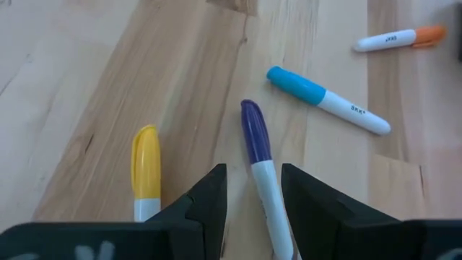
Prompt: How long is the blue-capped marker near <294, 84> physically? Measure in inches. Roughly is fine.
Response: 4 inches.

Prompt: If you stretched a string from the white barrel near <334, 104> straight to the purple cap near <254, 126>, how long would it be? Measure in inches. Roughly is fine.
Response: 2 inches.

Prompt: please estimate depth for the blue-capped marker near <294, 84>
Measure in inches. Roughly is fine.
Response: 6 inches.

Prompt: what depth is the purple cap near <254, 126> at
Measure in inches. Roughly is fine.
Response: 5 inches.

